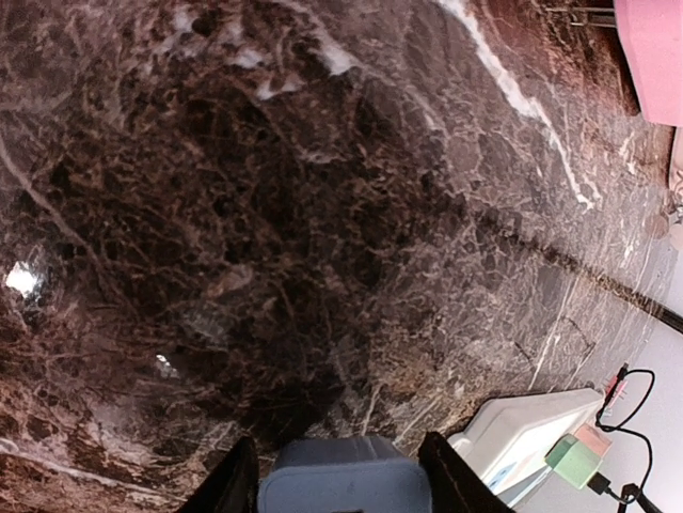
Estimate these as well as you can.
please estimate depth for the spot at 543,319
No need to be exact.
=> 178 mm.
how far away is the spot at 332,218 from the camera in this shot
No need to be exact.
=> 88 mm.
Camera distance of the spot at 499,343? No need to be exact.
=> 160 mm.
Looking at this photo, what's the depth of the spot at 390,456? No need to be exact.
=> 87 mm.
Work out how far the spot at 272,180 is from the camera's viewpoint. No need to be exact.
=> 77 mm.
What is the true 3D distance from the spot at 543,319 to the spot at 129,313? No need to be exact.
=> 194 mm.
